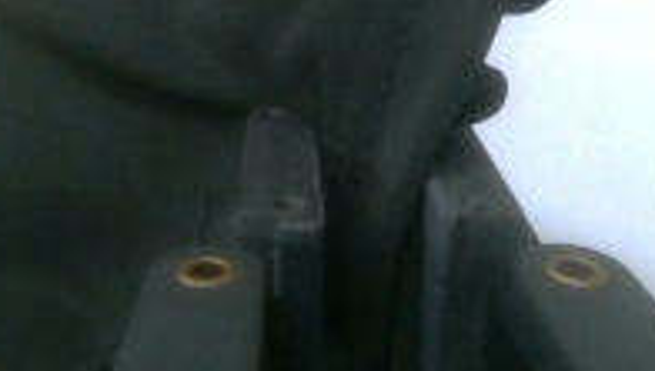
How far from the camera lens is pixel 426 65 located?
8.2 centimetres

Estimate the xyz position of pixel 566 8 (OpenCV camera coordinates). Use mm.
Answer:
(87, -65, 265)

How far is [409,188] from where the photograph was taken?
0.081m

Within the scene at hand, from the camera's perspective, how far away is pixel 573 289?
69 mm

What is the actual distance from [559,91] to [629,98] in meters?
0.023

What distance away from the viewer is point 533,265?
72 millimetres

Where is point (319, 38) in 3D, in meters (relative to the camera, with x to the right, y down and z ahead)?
(-0.001, -0.018, 0.087)

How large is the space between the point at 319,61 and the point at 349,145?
1.1 centimetres

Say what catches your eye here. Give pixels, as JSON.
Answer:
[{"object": "black cloth", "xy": [215, 88]}]

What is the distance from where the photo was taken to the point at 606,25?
10.03 inches

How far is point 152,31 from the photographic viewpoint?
0.105m

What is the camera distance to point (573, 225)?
0.766ft

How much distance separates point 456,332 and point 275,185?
2.4 cm

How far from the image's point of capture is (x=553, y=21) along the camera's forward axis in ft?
0.872
